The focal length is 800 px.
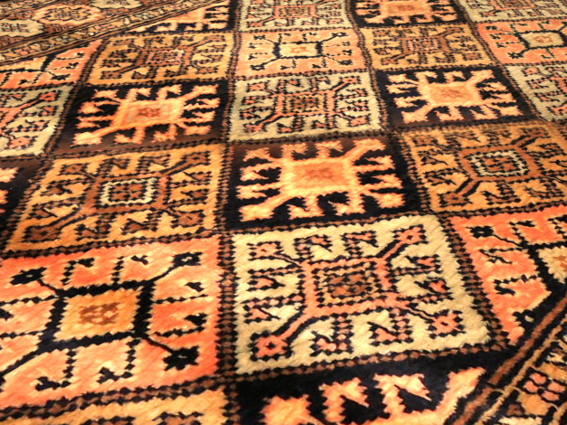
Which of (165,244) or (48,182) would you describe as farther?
(48,182)

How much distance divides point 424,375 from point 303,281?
0.49 m

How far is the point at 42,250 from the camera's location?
7.93ft

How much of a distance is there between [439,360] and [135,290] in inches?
33.9

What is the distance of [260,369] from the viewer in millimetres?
2014

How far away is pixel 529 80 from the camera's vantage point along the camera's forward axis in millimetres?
3975

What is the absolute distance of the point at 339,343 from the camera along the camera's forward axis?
2.12 m

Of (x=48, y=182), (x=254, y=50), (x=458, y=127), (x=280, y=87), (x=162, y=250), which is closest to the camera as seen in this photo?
(x=162, y=250)

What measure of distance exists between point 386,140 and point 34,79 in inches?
63.7

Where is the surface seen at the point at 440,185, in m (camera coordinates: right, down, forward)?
(0.57, -0.10, 2.94)

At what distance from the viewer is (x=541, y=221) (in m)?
2.76

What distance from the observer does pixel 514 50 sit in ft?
14.4

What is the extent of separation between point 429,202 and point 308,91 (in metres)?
1.07

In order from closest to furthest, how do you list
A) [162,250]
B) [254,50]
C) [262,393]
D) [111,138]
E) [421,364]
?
1. [262,393]
2. [421,364]
3. [162,250]
4. [111,138]
5. [254,50]

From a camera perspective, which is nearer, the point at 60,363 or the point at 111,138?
the point at 60,363

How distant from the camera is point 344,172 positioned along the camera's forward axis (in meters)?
3.00

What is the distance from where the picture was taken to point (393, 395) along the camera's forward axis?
1963 mm

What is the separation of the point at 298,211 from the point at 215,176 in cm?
38

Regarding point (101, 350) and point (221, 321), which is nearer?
point (101, 350)

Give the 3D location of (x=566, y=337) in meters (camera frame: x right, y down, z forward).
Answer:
(0.77, 0.34, 2.21)

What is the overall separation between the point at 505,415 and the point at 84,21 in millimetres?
3359

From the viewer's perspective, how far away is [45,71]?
147 inches

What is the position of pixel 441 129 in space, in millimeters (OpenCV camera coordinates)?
(660, -345, 3399)
